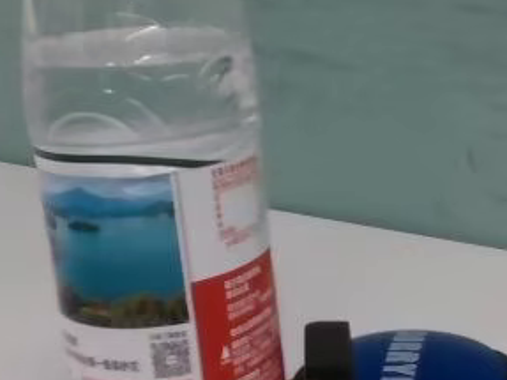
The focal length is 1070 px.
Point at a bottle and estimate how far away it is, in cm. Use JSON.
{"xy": [136, 59], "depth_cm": 27.1}
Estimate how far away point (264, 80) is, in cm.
65.2
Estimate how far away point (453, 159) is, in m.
0.57
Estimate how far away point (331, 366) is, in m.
0.16
